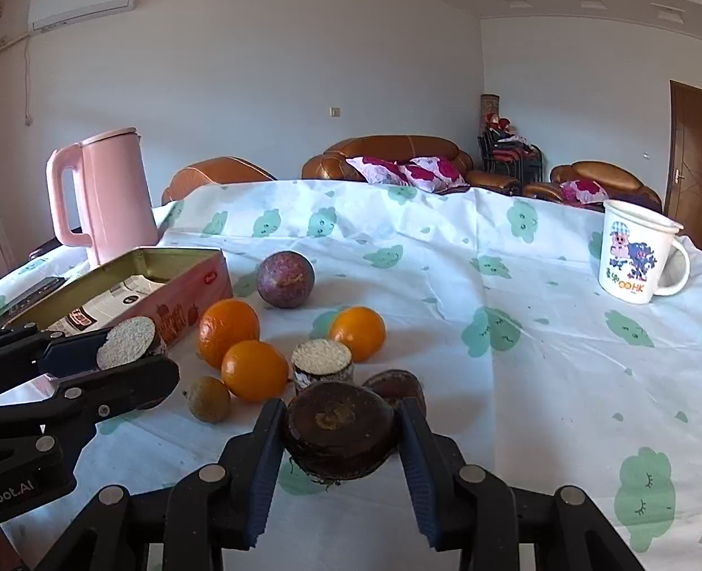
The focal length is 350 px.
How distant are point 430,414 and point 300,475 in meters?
0.079

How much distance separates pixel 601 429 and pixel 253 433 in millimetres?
192

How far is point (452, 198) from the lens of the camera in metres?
0.457

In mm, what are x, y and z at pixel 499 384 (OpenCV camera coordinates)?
(92, 59, 192)

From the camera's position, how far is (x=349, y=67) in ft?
9.209

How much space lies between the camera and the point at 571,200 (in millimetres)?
2800

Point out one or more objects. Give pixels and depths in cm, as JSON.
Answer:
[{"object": "dark brown round fruit", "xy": [340, 429], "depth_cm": 9.7}]

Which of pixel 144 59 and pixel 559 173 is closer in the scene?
pixel 144 59

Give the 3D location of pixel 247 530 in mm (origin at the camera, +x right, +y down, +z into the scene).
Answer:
(-22, 53, 59)

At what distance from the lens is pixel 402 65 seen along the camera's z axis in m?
3.147

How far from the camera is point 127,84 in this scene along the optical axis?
1.748m

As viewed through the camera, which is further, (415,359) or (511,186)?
(511,186)

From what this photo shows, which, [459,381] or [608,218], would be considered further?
[608,218]

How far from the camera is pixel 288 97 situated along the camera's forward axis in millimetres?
2577

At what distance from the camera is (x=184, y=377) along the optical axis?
0.214m

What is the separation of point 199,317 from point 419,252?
25.1 cm

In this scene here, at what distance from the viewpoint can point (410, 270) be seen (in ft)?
1.196

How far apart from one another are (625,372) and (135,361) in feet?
1.001
